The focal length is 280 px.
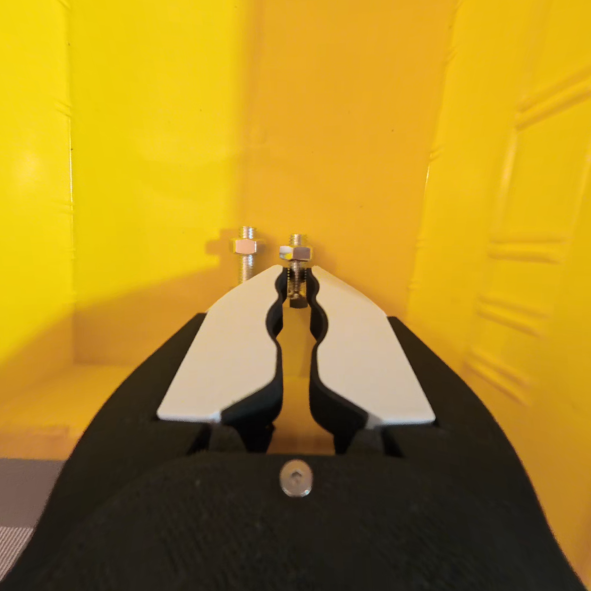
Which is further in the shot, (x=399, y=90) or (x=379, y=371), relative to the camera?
(x=399, y=90)

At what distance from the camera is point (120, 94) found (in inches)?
5.18

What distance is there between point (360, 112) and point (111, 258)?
149 millimetres

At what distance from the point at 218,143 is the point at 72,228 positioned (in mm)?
86

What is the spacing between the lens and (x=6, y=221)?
112mm

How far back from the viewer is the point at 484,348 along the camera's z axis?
0.362 ft

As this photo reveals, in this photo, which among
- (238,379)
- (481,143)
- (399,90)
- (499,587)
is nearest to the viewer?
(499,587)

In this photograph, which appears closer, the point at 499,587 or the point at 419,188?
the point at 499,587

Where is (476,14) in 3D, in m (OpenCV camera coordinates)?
(0.079, -0.123, 0.116)

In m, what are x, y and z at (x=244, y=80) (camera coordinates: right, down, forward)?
(-0.025, -0.105, 0.132)

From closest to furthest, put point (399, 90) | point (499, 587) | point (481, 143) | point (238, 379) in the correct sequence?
point (499, 587) → point (238, 379) → point (481, 143) → point (399, 90)

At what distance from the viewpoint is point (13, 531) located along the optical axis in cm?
25.6

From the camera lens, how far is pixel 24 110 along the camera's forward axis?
0.112m

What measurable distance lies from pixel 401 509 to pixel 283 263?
0.388 ft

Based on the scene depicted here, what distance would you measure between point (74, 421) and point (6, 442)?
24 mm

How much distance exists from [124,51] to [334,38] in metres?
0.100

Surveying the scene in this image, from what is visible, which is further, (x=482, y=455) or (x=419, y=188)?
(x=419, y=188)

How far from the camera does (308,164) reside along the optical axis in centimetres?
14.2

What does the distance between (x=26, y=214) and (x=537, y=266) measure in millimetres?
197

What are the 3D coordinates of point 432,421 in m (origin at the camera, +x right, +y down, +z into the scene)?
(0.032, 0.029, 0.066)

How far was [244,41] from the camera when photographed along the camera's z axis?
0.129 m

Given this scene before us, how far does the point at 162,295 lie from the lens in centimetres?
15.3

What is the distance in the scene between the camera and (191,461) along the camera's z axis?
54 mm
